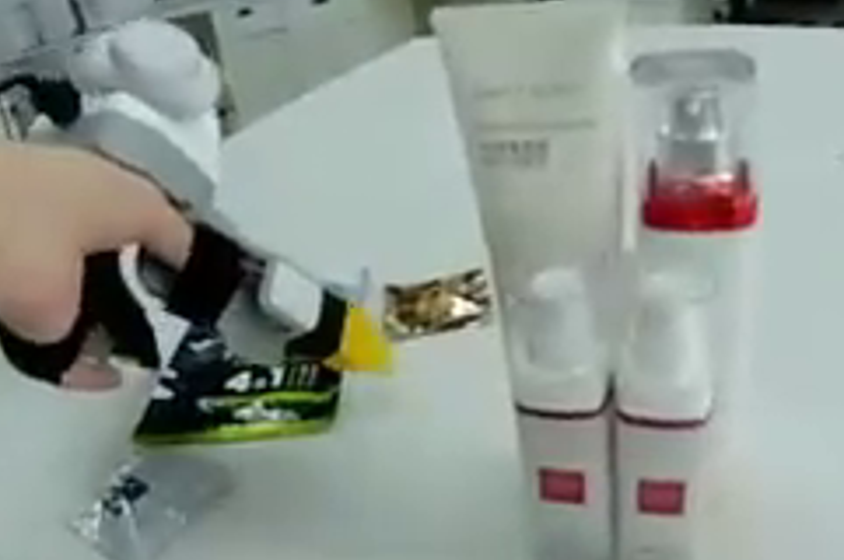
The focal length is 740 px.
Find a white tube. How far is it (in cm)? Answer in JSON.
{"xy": [541, 89], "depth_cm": 21.2}
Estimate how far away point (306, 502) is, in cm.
30.5
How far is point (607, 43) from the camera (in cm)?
20.4
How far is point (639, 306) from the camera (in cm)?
19.4
